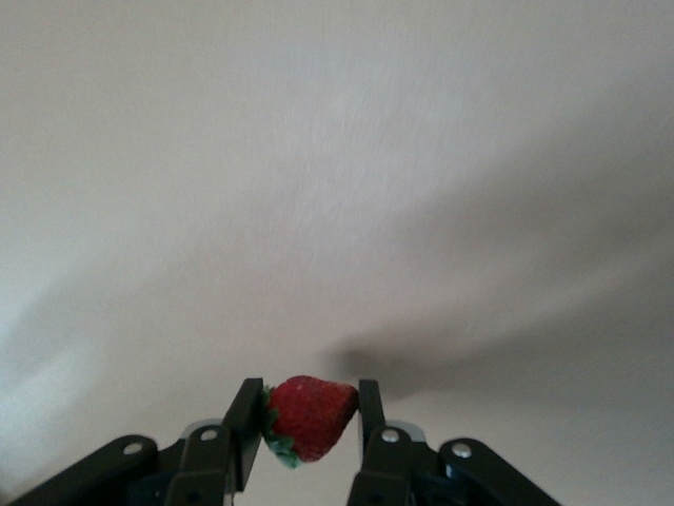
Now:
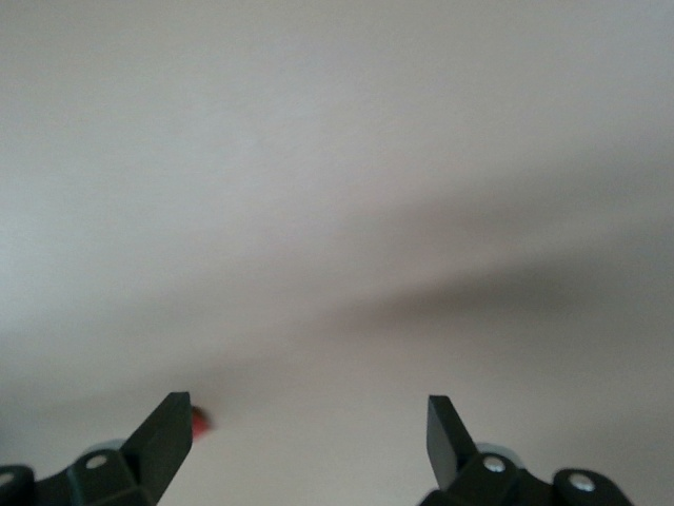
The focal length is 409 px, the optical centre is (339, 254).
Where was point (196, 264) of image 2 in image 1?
[304, 50]
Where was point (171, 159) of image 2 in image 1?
out of view
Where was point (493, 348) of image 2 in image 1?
out of view
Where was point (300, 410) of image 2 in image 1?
[599, 306]
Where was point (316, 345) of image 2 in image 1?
[611, 127]
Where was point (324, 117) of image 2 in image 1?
out of view
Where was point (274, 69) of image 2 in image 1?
out of view
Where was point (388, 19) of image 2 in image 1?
out of view
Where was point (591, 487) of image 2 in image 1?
on the gripper
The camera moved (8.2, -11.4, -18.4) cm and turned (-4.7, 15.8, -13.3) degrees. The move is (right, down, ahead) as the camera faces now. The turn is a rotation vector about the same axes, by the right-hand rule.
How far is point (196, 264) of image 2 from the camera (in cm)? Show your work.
Same point in image 1: (304, 50)
Lens distortion: small
Without the rotation = (304, 50) rotated by (4.7, -15.8, 13.3) degrees = (240, -22)
Disparity in y = -22 − 264 = -286 px
Pixels from centre = -22 − 254 = -276 px
Depth = (focal length × move down − pixels from centre × move ahead) / disparity = (409 × (-11.4) − (-276) × (-18.4)) / (-286) = (-4662.6 − 5078.4) / (-286) = -9741 / (-286) = 34.1 cm
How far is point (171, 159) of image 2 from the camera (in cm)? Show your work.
Same point in image 1: out of view, so can't triangulate
Estimated depth ≈ 32.4 cm
